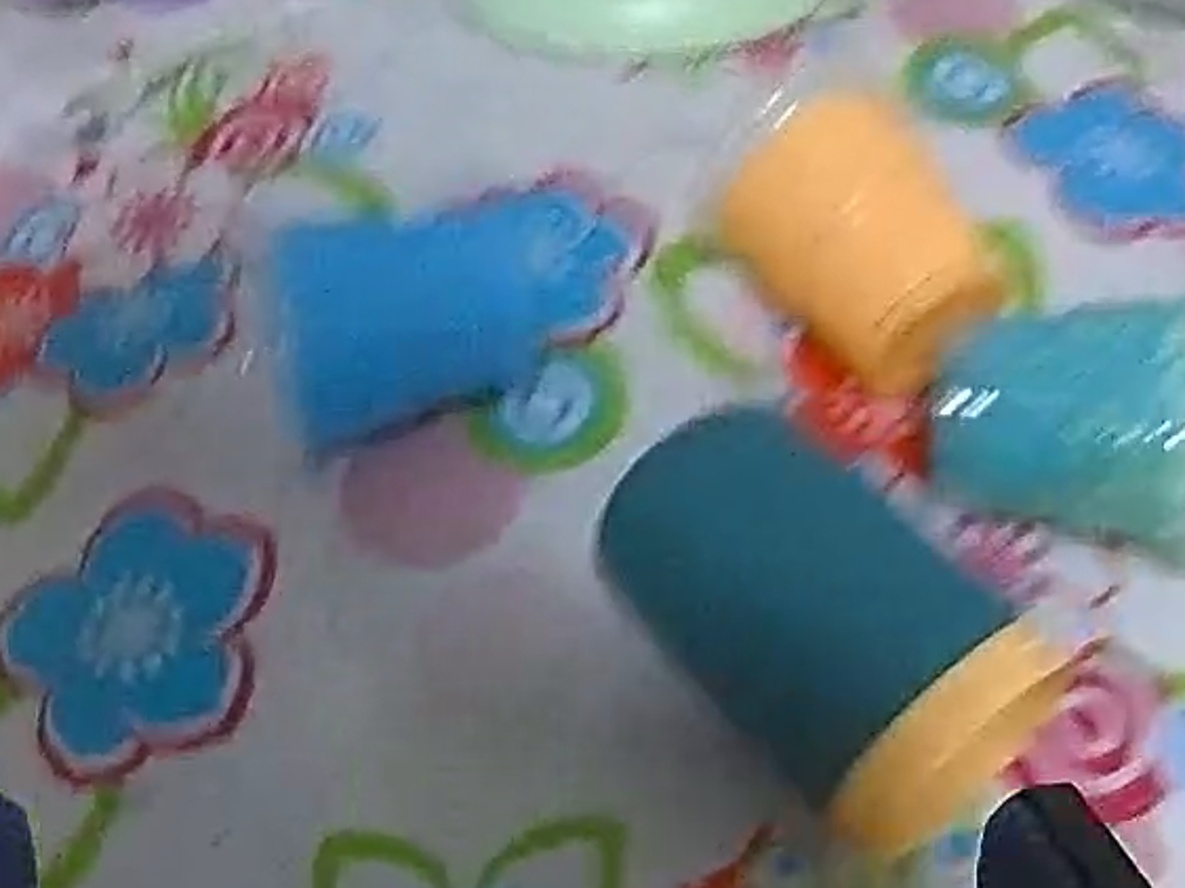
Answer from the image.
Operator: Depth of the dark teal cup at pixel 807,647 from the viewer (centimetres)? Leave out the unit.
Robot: 27.4
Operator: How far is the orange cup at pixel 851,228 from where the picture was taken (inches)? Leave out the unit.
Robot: 13.8
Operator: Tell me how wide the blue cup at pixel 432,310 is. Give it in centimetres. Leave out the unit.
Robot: 7.7
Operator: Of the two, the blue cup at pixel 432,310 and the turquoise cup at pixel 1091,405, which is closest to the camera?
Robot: turquoise cup
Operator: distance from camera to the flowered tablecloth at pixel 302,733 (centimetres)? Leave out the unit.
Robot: 33.0
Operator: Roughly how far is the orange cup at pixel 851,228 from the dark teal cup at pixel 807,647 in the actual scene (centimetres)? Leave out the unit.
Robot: 13.4
